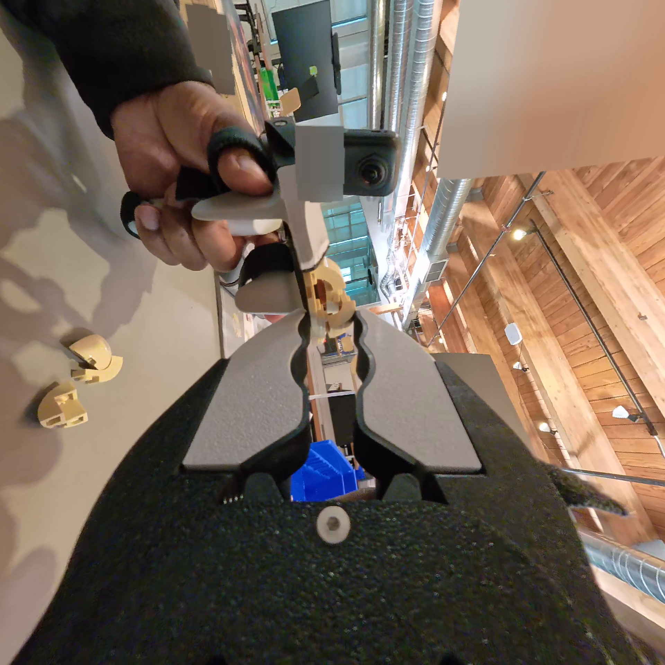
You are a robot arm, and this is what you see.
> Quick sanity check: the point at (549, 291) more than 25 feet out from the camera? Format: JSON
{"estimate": false}
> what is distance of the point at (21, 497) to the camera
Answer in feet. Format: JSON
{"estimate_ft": 0.4}
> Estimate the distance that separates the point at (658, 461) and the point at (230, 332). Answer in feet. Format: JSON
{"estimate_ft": 12.6}
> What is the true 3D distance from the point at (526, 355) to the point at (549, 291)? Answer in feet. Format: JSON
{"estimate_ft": 2.6}
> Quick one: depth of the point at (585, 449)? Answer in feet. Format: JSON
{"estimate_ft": 9.6}
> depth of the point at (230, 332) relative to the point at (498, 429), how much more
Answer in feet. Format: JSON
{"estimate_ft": 0.9}
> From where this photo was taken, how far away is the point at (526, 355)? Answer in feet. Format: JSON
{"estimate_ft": 11.0}
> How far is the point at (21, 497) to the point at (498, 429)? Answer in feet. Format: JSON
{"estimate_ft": 0.6}
